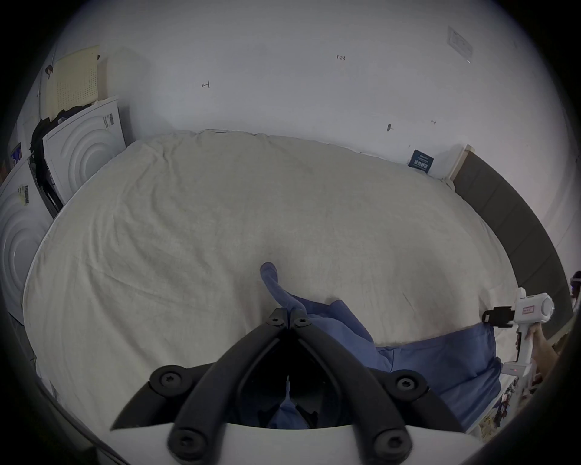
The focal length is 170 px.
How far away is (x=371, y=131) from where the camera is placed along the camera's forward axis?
775mm

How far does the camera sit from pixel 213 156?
54.4cm

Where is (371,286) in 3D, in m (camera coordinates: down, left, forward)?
(0.101, -0.153, 0.296)

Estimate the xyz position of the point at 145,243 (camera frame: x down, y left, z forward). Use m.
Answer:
(0.021, 0.299, 0.271)

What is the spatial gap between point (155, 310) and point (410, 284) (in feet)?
1.610

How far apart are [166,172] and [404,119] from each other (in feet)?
3.780

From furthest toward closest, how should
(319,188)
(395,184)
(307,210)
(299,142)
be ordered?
(299,142)
(395,184)
(319,188)
(307,210)

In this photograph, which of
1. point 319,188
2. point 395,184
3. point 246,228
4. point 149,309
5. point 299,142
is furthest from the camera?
point 299,142

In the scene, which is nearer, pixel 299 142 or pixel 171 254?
pixel 171 254

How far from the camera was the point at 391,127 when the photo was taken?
0.737 m

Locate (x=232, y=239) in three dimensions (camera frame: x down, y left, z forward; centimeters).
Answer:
(1.2, 11.2, 31.8)

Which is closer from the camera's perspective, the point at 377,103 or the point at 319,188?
the point at 319,188

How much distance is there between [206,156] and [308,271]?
1.788 feet

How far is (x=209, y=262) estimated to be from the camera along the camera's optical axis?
27.7cm

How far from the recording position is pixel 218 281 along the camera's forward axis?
25.7 centimetres

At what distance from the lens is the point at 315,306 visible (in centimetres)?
23.8

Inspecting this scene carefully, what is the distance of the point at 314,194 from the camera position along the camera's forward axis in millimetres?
461

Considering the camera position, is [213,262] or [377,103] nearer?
[213,262]

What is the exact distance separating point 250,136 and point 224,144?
0.162 metres

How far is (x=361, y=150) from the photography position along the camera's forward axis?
0.866m

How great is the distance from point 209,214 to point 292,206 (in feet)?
0.634

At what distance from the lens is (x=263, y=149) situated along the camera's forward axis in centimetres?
63.4

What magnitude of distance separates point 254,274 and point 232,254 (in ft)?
0.181
